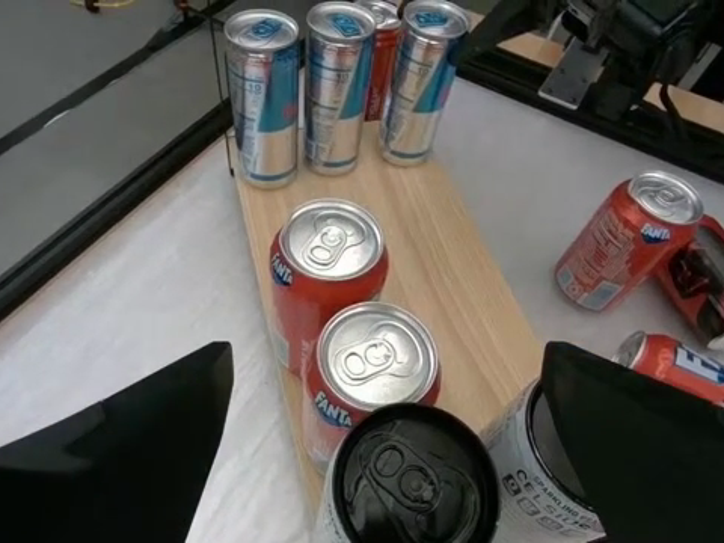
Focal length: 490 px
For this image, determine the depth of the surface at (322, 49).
35.2cm
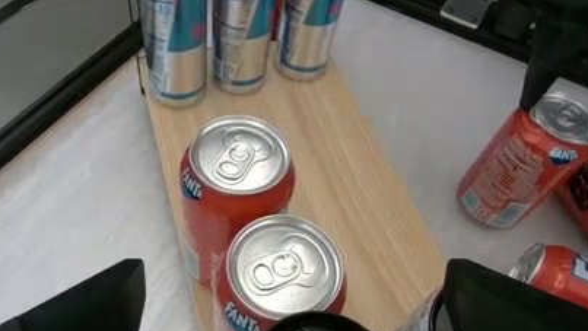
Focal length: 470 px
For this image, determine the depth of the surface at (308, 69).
46.8cm
